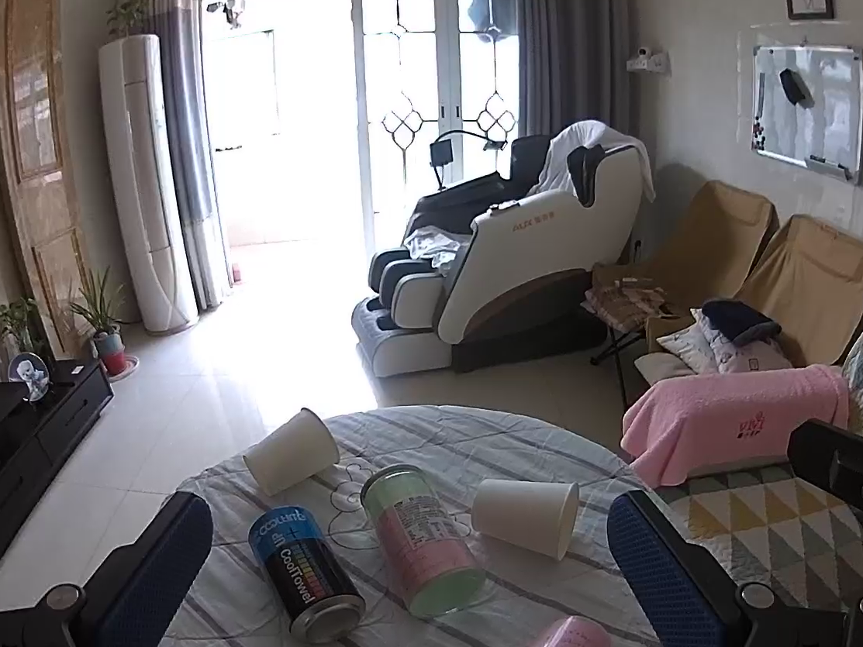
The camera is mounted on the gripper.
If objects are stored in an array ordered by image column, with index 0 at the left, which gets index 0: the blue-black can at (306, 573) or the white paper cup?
the blue-black can

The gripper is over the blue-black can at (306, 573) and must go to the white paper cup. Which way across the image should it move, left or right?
right

